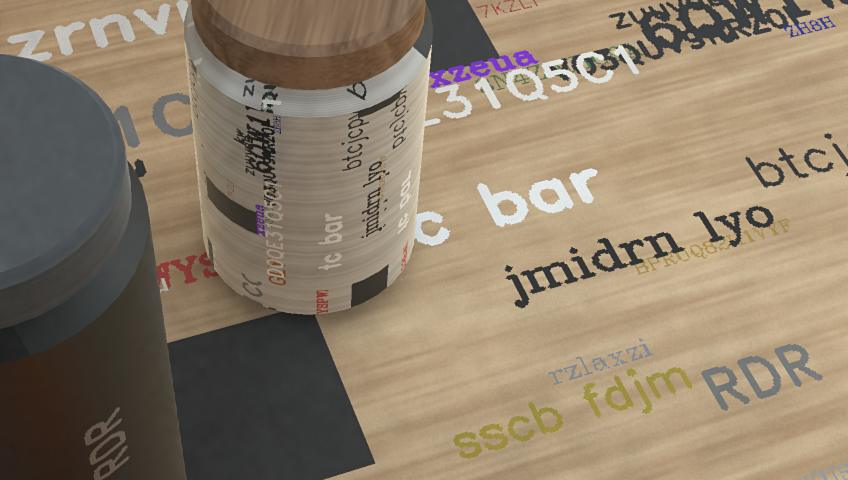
Could you estimate how far point [137, 256] is from the camera? Answer in a sentence. Answer: The estimated depth of point [137, 256] from the camera is 10.8 inches.
what is distance of point [282, 281] to the camera
Answer in a sentence. Answer: From the lens, point [282, 281] is about 15.9 inches away.
Would you say point [405, 20] or point [24, 50] is farther from the camera? Answer in a sentence. Answer: Depth comparison of point [405, 20] and point [24, 50]: the farther is point [24, 50].
Which sits closer to the camera, point [610, 468] or point [712, 86], in this frame? Answer in a sentence. Answer: Looking at point [610, 468] and point [712, 86], what sits nearer the lens is point [610, 468].
what depth is point [602, 181] at
Answer in a sentence. Answer: Relative to the camera, point [602, 181] sits at a depth of 18.1 inches.
